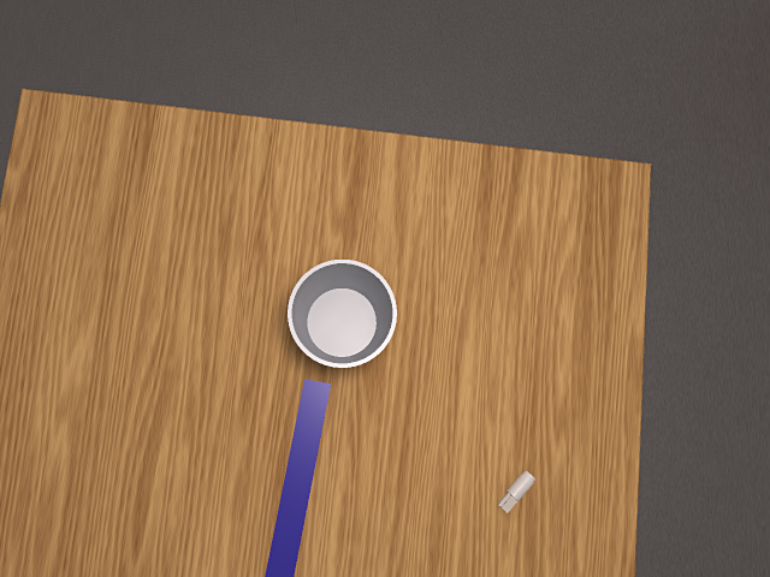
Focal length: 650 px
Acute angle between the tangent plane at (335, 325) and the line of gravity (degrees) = 90
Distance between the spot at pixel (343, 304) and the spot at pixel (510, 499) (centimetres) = 24.3
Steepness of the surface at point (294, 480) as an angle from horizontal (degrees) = 0
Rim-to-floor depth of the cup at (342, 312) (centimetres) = 9.0
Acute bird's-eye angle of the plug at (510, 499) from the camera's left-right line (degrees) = 47
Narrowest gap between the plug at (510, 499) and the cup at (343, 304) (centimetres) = 18.6
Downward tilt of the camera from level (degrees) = 81
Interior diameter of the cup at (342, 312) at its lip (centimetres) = 8.4
